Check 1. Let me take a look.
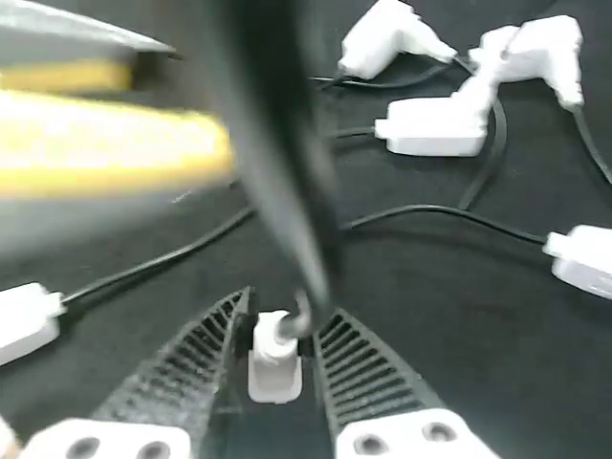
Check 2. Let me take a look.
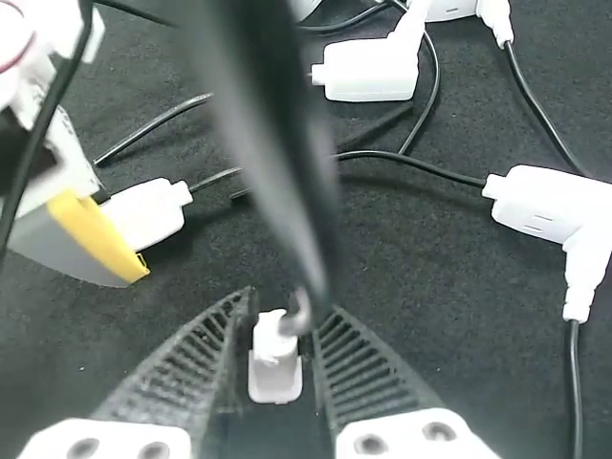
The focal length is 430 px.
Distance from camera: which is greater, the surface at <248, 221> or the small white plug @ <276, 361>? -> surface at <248, 221>
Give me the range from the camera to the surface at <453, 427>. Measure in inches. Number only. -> 3.1
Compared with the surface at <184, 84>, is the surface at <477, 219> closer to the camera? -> Yes
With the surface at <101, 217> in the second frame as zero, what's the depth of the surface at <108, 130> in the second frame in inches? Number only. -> 3.2
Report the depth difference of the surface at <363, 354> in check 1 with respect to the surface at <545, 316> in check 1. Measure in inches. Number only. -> -3.9
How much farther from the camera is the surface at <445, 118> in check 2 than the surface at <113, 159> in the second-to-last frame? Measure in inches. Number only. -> 6.0
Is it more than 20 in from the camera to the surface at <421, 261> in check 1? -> No
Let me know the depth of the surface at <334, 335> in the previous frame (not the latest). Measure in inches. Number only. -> 4.1
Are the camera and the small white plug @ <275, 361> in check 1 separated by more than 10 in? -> No
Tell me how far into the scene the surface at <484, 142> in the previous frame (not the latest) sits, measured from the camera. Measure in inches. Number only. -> 9.5
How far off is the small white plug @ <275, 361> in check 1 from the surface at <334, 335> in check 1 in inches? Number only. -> 0.9
